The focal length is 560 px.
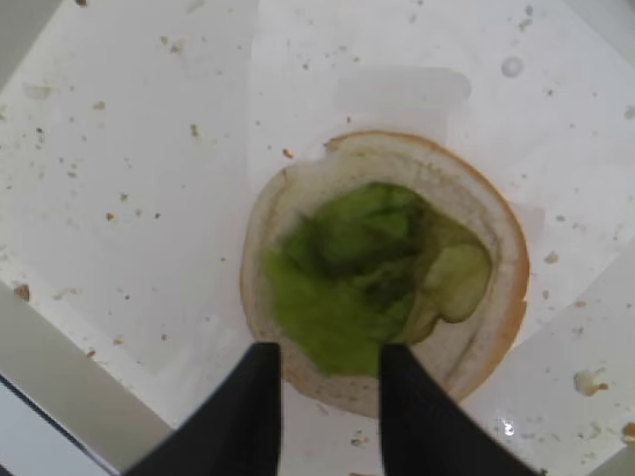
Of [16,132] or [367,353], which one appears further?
[16,132]

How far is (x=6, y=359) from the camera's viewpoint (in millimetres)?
195

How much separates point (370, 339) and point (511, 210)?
0.059 meters

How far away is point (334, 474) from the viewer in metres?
0.209

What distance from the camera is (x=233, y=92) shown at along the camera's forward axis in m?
0.180

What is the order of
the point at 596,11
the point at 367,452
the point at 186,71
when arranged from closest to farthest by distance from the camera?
the point at 596,11, the point at 186,71, the point at 367,452

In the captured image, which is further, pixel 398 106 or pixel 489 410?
pixel 489 410

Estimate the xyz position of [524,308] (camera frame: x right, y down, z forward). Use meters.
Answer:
(0.064, 0.022, 0.175)

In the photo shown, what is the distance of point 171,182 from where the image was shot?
0.625ft

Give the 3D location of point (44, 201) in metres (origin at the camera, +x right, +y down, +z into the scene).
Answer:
(-0.094, -0.013, 0.199)

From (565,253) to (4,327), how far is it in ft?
0.623

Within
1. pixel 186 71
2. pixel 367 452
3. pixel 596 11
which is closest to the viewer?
pixel 596 11

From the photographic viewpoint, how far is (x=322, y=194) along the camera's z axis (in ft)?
0.565

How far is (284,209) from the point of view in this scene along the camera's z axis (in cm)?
17.6

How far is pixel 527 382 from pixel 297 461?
0.286 feet

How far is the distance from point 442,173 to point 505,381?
0.077 m

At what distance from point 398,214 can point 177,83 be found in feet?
0.271

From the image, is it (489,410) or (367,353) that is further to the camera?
(489,410)

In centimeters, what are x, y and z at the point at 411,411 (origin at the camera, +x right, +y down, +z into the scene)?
(1.5, 2.7, 8.9)

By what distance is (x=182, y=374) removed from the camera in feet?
0.684

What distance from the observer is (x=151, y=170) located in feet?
0.625

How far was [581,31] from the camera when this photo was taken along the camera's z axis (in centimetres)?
16.2

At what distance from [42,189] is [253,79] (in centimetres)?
8.4
